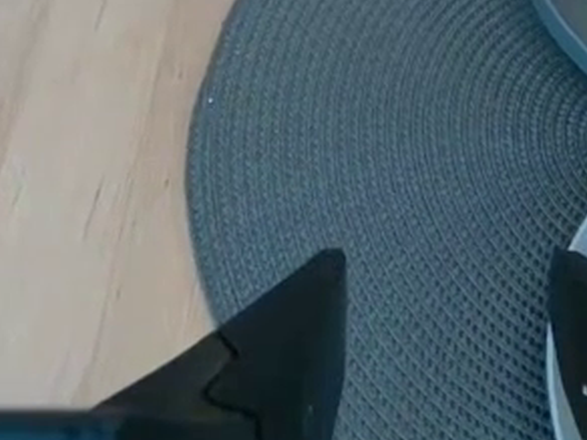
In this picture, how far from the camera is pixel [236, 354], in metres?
around 0.07m
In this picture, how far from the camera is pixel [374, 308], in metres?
around 0.24m
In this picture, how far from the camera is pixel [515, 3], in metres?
around 0.28m
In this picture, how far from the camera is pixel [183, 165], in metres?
around 0.25m
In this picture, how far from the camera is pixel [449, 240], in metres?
around 0.25m
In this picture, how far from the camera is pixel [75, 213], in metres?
around 0.25m
